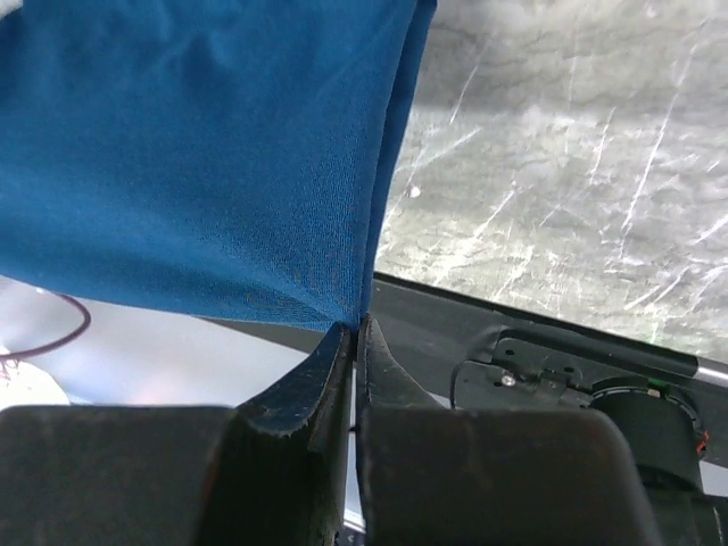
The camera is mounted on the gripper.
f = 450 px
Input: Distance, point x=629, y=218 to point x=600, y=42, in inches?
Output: 3.6 inches.
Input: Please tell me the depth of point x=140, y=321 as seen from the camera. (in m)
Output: 0.515 metres.
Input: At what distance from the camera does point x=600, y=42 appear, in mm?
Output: 187 millimetres.
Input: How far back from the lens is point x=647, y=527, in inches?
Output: 1.1 inches.
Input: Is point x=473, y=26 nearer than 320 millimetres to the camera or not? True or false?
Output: True.
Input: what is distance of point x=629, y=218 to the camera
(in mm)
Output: 232 millimetres.
